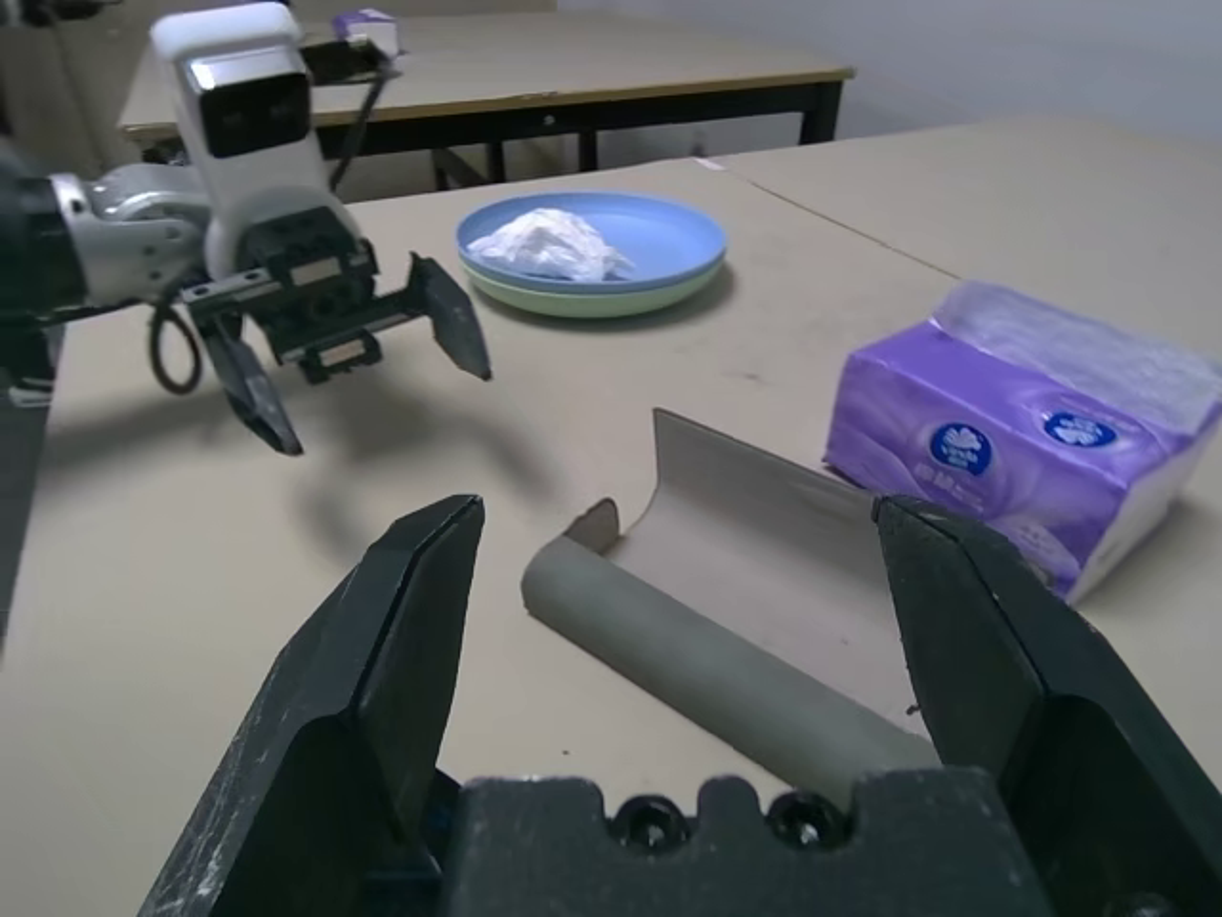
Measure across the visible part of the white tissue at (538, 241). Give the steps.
Physical size ≈ 8.7 cm
Endpoints: (491, 235), (620, 252)
Apparent size = √((620 - 491)² + (252 - 235)²) = 130 px
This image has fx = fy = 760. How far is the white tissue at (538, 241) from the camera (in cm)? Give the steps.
Distance from the camera = focal length × physical size / apparent size = 760 × 8.7 / 130 = 50.9 cm
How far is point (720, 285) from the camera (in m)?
0.548
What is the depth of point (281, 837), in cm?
7.0
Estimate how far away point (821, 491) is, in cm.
27.4
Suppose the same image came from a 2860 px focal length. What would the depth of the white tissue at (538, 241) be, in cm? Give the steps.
Distance from the camera = focal length × physical size / apparent size = 2860 × 8.7 / 130 = 191.4 cm
